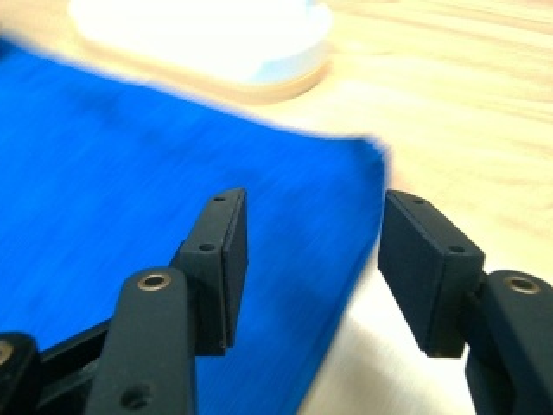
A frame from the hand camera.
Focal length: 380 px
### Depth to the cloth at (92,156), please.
Approximately 0.184 metres.

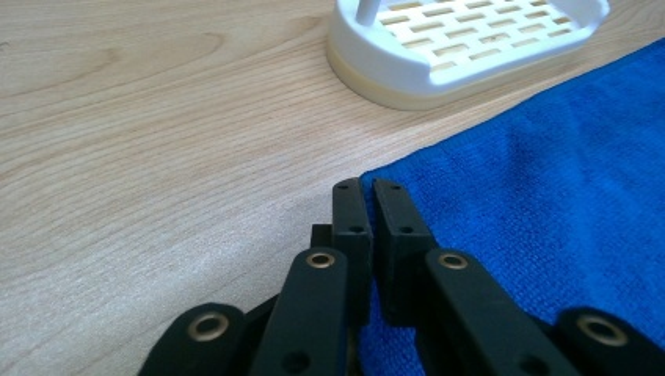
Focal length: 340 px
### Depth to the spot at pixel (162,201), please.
Approximately 0.106 metres.

